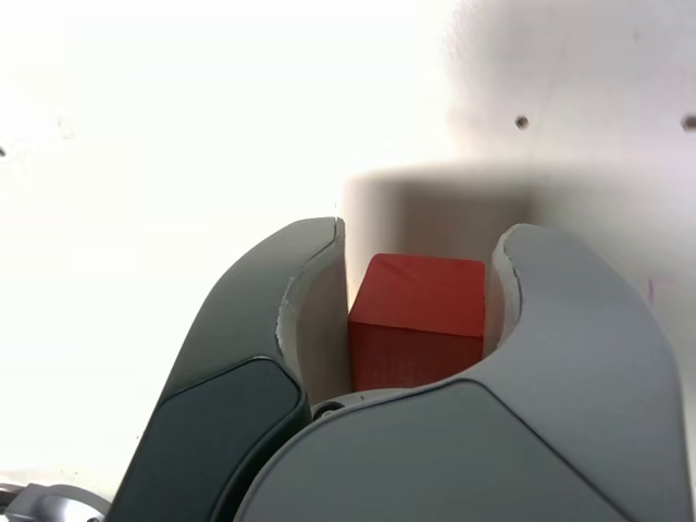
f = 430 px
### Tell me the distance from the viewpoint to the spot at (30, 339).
Around 30.5 centimetres.

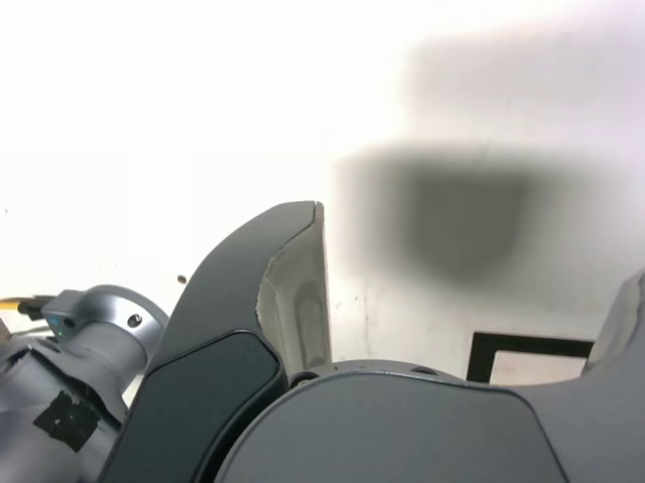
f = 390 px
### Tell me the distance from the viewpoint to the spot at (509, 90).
Around 20.3 centimetres.

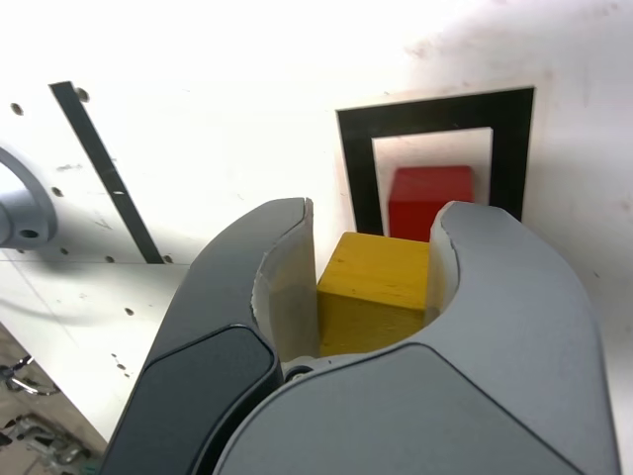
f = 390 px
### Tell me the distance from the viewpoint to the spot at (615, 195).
Around 19.7 centimetres.

